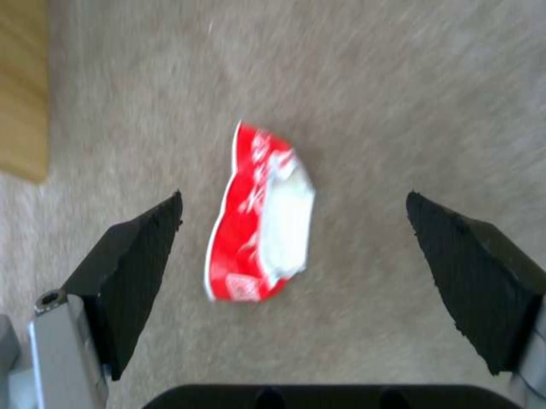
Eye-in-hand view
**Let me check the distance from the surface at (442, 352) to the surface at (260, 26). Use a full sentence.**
The straight-line distance between the surface at (442, 352) and the surface at (260, 26) is 34.9 cm.

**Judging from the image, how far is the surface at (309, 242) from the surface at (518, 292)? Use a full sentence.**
The direct distance between the surface at (309, 242) and the surface at (518, 292) works out to 22.4 cm.

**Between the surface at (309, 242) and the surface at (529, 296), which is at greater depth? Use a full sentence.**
Of the surface at (309, 242) and the surface at (529, 296), the one farther from the camera is the surface at (309, 242).

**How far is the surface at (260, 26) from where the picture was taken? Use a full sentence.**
Along the camera's viewing axis, the surface at (260, 26) is 37.9 cm out.

